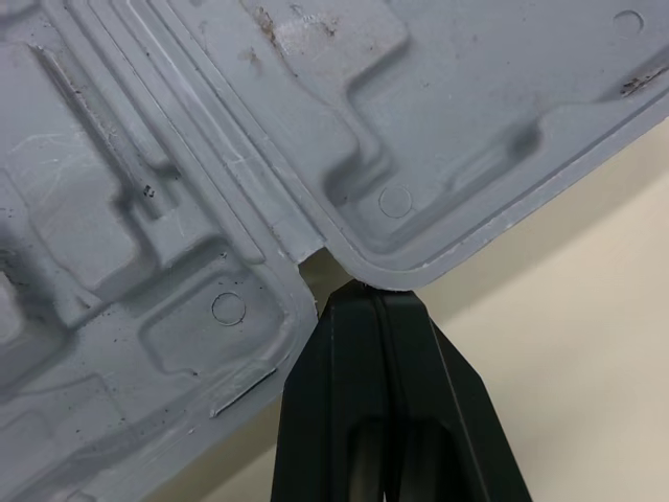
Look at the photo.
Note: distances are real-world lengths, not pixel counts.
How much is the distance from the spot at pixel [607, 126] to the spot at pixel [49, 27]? 13.7 centimeters.
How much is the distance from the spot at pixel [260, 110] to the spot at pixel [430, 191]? 4.4 centimeters.
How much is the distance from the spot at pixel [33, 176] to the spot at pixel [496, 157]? 10.9 centimeters.
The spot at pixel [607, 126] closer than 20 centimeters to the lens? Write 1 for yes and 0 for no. 1
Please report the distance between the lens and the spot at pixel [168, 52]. 9.5 centimeters.
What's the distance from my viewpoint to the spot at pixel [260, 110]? 9.4 centimeters.
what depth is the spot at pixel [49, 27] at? 10.3 centimeters.
